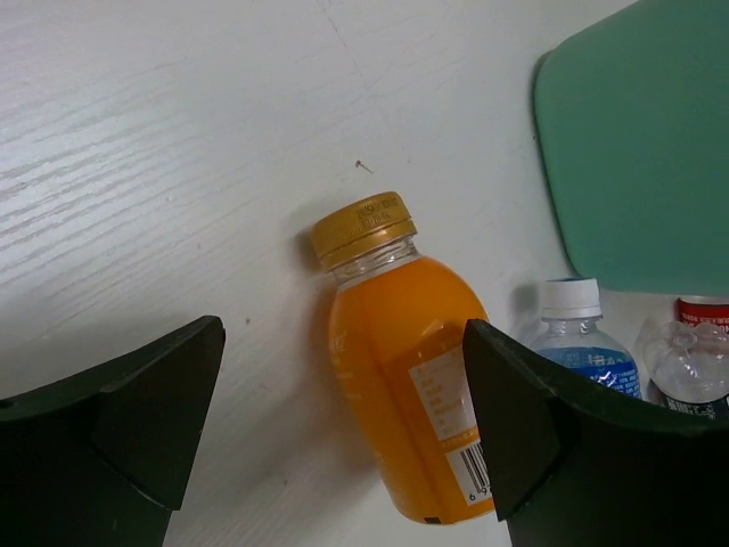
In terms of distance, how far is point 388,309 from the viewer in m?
0.150

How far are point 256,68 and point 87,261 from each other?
0.311ft

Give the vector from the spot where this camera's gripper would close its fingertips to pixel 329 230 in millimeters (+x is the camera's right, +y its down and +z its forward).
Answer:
(-4, -33, 10)

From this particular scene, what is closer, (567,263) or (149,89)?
(149,89)

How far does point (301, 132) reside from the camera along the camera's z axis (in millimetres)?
183

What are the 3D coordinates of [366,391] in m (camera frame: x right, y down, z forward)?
(0.004, 0.039, 0.154)

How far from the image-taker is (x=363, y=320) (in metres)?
0.151

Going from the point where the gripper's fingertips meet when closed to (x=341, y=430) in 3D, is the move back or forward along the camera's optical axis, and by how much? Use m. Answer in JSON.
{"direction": "forward", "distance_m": 0.042}

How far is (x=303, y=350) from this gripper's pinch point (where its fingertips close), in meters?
0.038

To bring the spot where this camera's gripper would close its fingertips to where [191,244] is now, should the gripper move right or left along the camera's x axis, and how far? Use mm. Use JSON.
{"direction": "left", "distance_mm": 52}

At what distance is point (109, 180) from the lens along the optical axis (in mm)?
140

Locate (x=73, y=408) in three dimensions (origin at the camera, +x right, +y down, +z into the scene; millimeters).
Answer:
(-47, 22, 74)

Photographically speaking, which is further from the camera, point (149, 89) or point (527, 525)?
point (149, 89)

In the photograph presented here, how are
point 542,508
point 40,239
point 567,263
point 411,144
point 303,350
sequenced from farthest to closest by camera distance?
1. point 567,263
2. point 411,144
3. point 303,350
4. point 40,239
5. point 542,508

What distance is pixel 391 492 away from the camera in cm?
16.4

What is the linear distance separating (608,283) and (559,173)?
0.273ft

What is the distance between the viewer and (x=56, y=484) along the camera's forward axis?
0.070m

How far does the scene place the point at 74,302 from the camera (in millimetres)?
134

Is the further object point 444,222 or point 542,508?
point 444,222

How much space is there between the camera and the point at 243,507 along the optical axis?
16.3 cm

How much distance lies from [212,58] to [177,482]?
0.463 feet

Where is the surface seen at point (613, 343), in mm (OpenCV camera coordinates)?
(145, 37, 250)

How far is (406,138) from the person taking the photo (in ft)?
0.717

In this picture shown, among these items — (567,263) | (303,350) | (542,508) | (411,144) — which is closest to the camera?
(542,508)

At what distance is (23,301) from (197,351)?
51mm

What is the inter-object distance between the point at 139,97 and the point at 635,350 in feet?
1.316

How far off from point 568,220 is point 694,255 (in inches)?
2.85
